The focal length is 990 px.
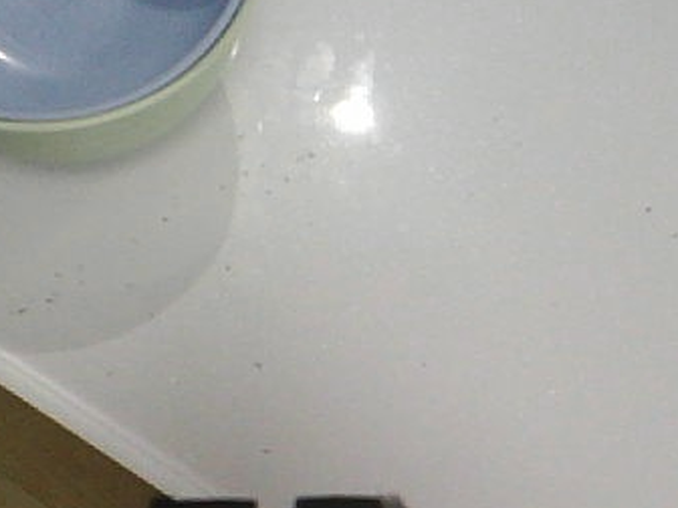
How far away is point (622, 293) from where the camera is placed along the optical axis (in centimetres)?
34.3

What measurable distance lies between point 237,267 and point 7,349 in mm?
80

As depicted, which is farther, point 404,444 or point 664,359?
point 664,359

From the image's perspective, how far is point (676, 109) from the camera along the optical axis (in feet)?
1.234

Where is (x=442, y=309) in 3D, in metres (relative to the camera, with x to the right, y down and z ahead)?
(0.034, 0.019, 0.335)

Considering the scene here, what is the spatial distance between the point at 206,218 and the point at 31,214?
2.36 inches

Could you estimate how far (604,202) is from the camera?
0.357 meters

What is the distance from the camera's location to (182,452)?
305mm

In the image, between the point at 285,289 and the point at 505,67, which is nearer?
the point at 285,289

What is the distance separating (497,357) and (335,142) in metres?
0.095

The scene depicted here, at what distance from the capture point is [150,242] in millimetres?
334

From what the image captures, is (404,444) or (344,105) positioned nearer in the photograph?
(404,444)

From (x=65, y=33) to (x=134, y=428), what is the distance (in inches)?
5.70

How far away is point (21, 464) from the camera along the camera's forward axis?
1090 mm

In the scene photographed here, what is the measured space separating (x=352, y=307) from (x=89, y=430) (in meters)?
0.095

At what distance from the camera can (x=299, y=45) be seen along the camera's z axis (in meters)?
0.373

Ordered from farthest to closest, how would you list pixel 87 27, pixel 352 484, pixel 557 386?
pixel 87 27, pixel 557 386, pixel 352 484

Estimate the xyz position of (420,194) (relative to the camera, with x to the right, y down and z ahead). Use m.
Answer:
(0.028, -0.021, 0.352)

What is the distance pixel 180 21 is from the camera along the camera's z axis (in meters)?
0.352

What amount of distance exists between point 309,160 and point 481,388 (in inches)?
3.91

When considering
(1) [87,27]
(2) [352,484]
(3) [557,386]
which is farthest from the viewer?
(1) [87,27]

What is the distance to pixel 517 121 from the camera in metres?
0.368

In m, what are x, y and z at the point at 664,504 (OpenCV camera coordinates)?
(0.100, 0.078, 0.314)
